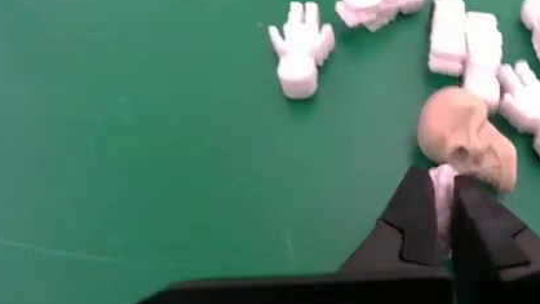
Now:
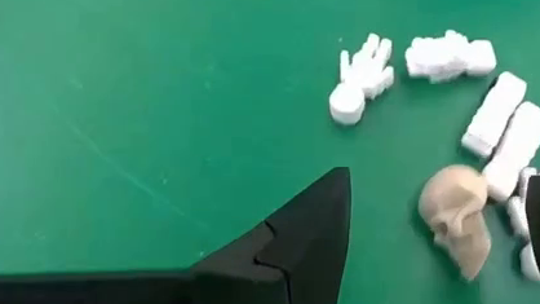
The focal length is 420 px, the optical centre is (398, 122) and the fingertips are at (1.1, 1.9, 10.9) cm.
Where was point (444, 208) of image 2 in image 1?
[451, 132]
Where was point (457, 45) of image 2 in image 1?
out of view
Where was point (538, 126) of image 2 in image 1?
[491, 27]
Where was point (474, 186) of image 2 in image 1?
[471, 99]
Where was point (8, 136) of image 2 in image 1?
out of view
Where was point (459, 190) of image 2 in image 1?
[458, 109]
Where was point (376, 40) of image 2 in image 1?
[300, 6]
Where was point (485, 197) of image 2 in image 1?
[484, 104]
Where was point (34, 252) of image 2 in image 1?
out of view
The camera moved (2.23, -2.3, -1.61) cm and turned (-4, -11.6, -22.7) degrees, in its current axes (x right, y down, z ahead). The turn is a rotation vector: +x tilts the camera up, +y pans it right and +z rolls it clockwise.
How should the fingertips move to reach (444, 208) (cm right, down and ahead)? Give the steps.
In image 1: (451, 132)
Lens distortion: small
With the camera's turn undone = (451, 132) rotated by (4, 11.6, 22.7) degrees = (536, 141)
Disparity in x = 536 - 444 = 92 px
Pixels from centre = 536 - 398 = 138 px
Depth = (focal length × move right - pixels from centre × move ahead) / disparity = (420 × 2.23 - 138 × (-1.61)) / 92 = (936.6 - (-222.18)) / 92 = 1158.78 / 92 = 12.6 cm
Right of the camera = (x - centre x) × depth / focal length = (444 - 398) × 12.6 / 420 = 1.4 cm
Down from the camera = (y - centre y) × depth / focal length = (208 - 122) × 12.6 / 420 = 2.6 cm
From the fingertips = (right, down, depth) - fingertips = (1.4, 2.6, 12.6) - (1.1, 1.9, 10.9) = (0.3, 0.7, 1.7) cm
Between the fingers? maybe
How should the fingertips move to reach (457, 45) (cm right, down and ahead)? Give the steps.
In image 1: out of view, so can't triangulate
Depth ≈ 15.4 cm
Right of the camera = (x - centre x) × depth / focal length = (457 - 398) × 15.4 / 420 = 2.2 cm
Down from the camera = (y - centre y) × depth / focal length = (45 - 122) × 15.4 / 420 = -2.8 cm
From the fingertips = (right, down, depth) - fingertips = (2.2, -2.8, 15.4) - (1.1, 1.9, 10.9) = (1.1, -4.7, 4.5) cm
Between the fingers? no
